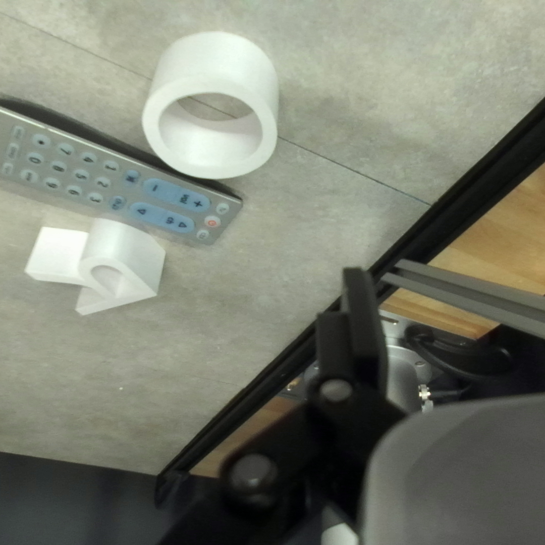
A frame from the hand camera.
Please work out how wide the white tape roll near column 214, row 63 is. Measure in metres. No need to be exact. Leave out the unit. 0.06
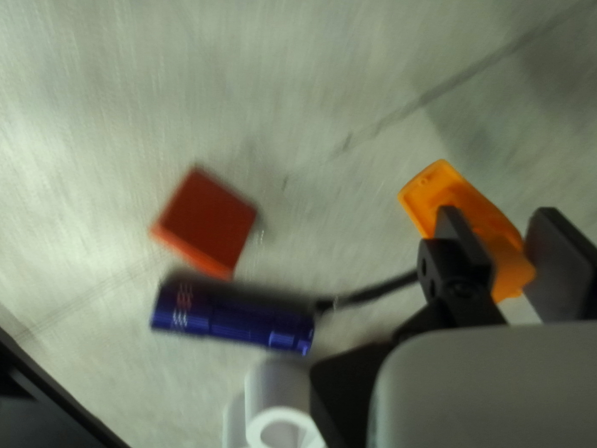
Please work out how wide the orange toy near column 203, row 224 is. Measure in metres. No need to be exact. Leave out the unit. 0.04
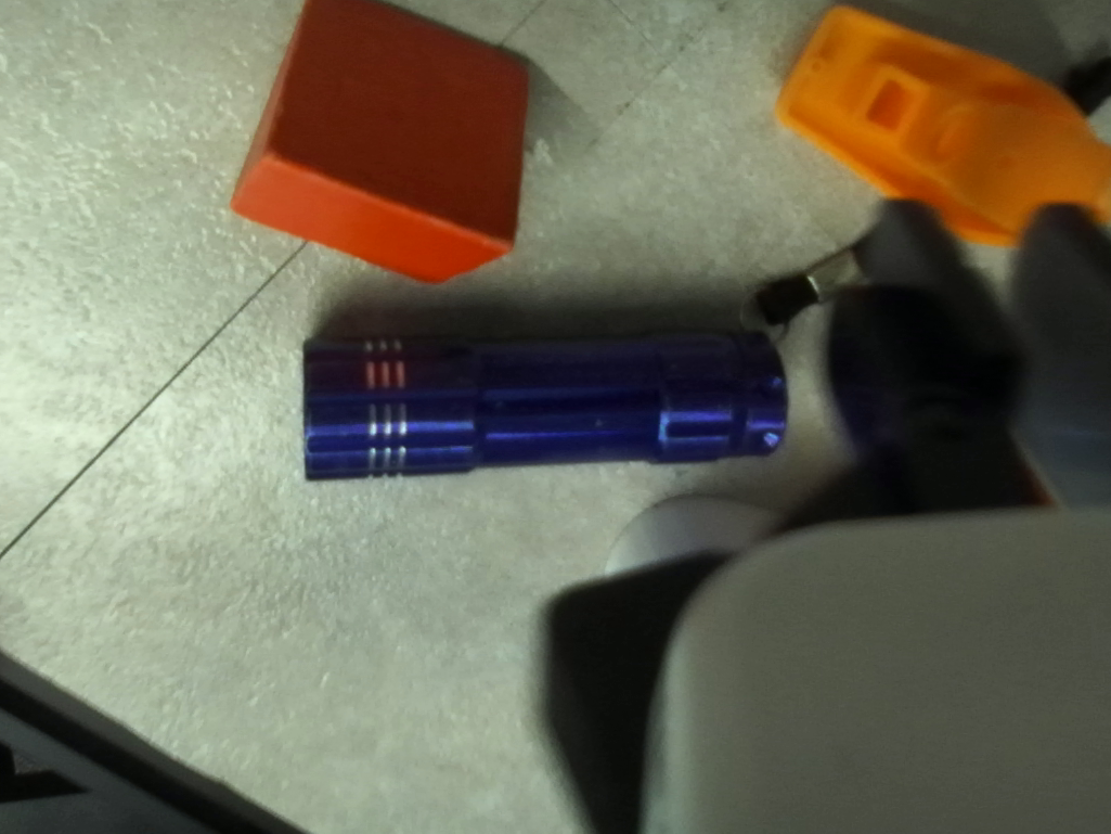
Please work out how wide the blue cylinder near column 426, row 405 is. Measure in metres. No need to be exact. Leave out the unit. 0.02
